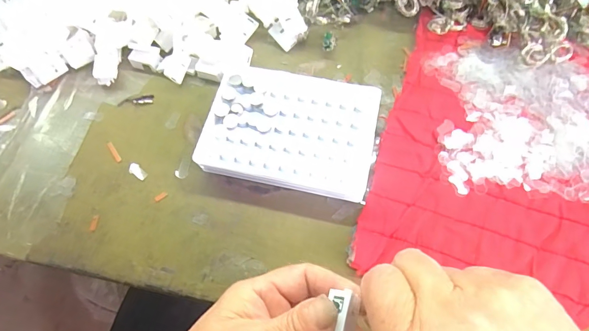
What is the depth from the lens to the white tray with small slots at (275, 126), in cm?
30.0
